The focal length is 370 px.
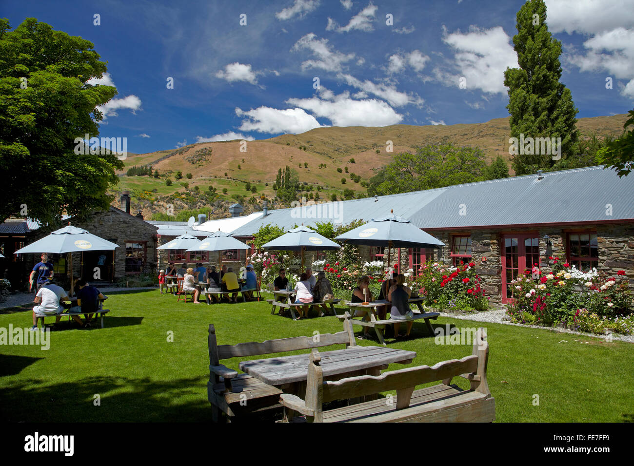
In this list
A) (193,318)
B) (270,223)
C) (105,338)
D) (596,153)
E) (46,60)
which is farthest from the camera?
(270,223)

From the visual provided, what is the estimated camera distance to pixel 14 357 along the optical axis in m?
6.98

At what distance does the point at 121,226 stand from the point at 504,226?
20.8 m

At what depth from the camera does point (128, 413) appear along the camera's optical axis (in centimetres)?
450

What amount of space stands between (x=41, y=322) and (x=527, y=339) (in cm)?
1243

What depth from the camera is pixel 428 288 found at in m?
13.1

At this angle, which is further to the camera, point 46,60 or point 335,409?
point 46,60

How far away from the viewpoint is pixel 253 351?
432cm

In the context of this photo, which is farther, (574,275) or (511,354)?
(574,275)

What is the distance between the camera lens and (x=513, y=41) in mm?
31234

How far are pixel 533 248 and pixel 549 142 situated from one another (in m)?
22.3

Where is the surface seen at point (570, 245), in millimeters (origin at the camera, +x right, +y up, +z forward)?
(7920, -389, 11617)

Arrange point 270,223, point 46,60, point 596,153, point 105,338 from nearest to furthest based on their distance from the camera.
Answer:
point 596,153 < point 105,338 < point 46,60 < point 270,223

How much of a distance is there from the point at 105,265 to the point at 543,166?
32783mm

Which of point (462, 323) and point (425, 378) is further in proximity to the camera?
point (462, 323)

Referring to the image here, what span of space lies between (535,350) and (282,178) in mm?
71094

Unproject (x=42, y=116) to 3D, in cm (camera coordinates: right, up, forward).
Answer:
(-982, 418, 1330)

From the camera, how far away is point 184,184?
7931cm

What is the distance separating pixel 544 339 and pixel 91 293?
1133 centimetres

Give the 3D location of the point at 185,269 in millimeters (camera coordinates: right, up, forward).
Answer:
(-8566, -2400, 24219)

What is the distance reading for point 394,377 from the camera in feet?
9.95

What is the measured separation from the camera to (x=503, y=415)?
4.39m

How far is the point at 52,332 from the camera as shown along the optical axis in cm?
938
